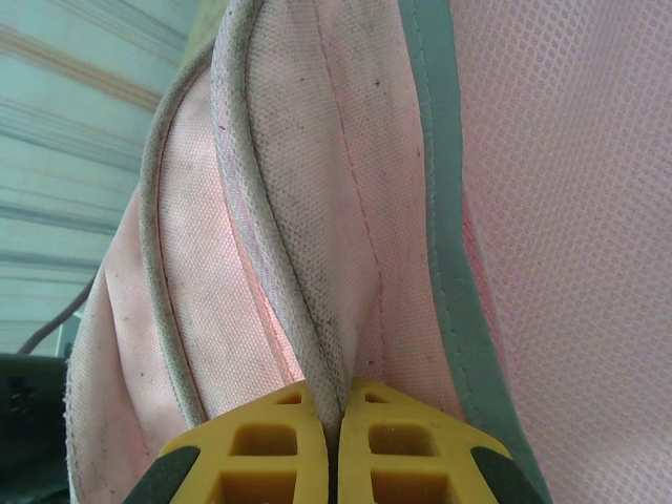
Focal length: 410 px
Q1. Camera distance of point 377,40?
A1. Approximately 8.5 cm.

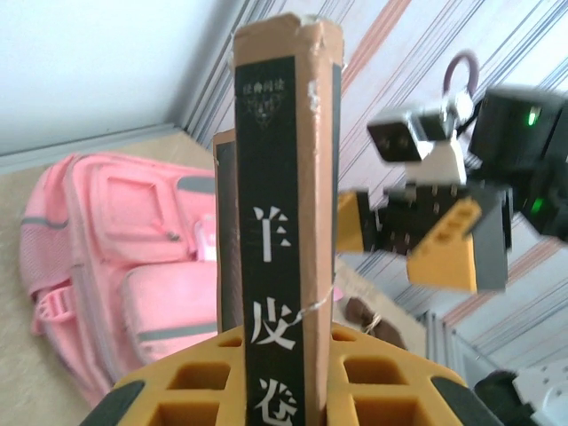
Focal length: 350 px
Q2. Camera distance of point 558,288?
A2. Approximately 69.9 cm.

